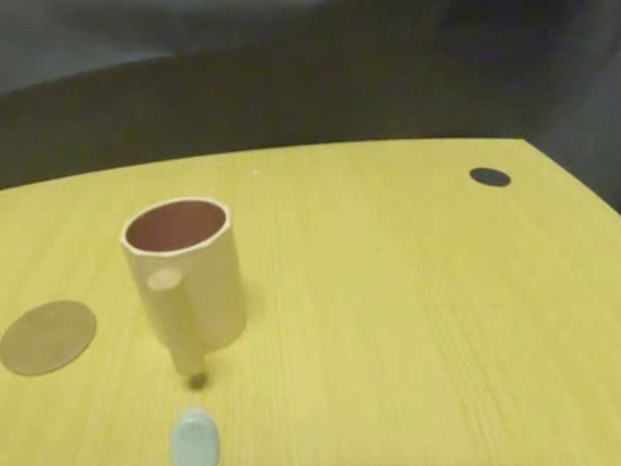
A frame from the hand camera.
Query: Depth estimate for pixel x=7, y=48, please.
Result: ~49.3 centimetres.
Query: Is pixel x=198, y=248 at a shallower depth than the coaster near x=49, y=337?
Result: Yes.
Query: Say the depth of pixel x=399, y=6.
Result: ~52.5 centimetres.
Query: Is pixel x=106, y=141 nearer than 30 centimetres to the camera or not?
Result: No.
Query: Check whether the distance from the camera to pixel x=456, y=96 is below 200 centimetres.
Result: Yes.
